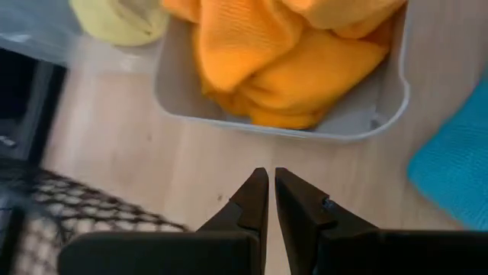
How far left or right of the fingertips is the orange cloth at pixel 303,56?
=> Right: 2.5 centimetres.
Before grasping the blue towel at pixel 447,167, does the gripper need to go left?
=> No.
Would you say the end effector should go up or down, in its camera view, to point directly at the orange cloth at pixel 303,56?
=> Up.
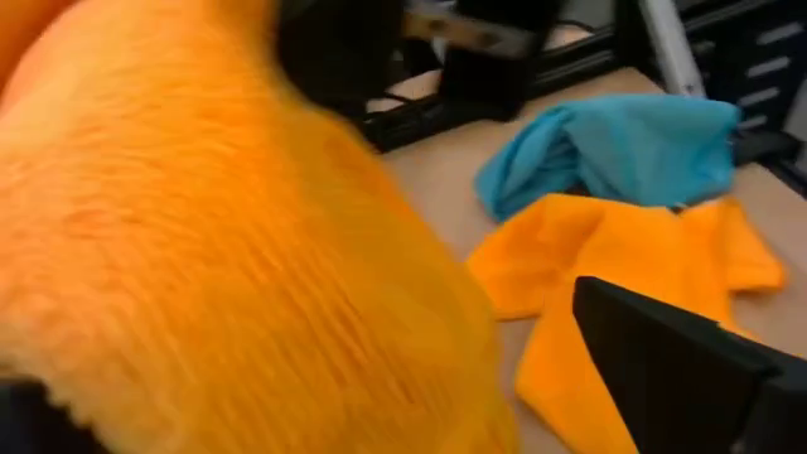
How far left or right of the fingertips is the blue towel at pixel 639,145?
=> Right: 18.8 centimetres.
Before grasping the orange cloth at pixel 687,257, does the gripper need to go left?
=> No.
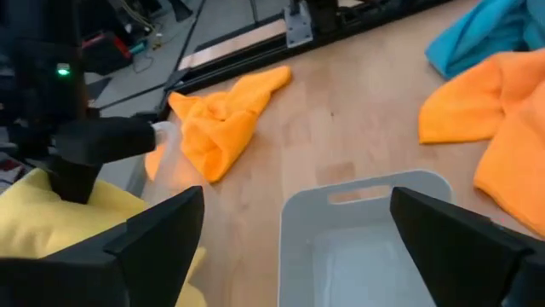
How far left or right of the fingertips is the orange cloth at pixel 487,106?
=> Right: 23.1 centimetres.
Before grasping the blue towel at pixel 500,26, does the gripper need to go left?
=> No.
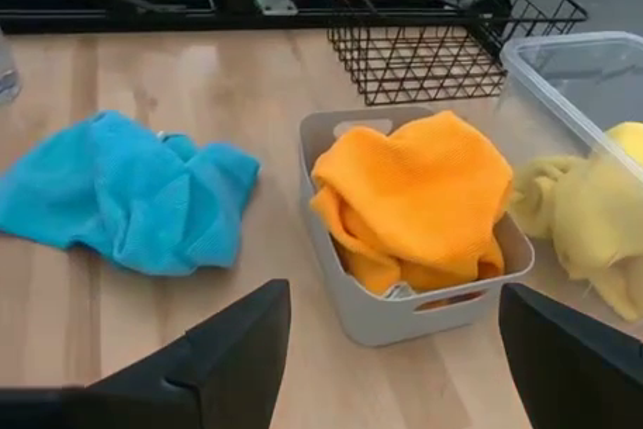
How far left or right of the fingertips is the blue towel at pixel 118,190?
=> Left: 19.0 centimetres.
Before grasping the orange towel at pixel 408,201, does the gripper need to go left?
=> No.
